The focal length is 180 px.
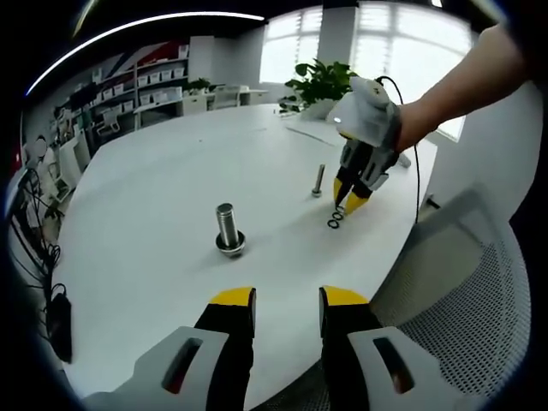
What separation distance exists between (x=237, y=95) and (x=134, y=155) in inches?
112.87

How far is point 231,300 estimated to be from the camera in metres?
0.086

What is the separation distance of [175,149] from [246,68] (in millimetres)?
4810

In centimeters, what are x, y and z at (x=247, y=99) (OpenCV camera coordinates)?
(-63.7, -192.9, 276.3)

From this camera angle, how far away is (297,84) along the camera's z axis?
2.487ft

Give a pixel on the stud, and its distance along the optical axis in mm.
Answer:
(227,229), 189 mm

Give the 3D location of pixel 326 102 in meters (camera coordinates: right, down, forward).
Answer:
(0.228, -0.565, 0.829)

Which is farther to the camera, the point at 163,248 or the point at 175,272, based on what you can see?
the point at 163,248

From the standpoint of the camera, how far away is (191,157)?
41.7cm

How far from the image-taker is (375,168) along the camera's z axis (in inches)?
8.61

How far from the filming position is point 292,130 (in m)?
0.649

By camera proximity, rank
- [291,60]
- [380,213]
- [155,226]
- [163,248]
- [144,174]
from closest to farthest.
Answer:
[163,248] < [155,226] < [380,213] < [144,174] < [291,60]

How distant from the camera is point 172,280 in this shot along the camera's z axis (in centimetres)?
17.5

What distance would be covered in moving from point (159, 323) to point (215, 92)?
10.730ft

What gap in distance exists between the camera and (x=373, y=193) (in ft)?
1.168

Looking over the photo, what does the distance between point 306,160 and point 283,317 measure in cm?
36.7

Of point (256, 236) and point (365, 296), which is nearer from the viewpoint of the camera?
point (365, 296)

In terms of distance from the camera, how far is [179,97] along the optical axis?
225.9cm
